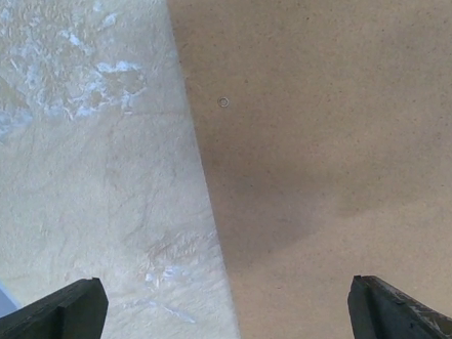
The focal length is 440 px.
Distance from the end of the fingers to the thin brown backing board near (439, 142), please. Use cm. Digits only.
9.3
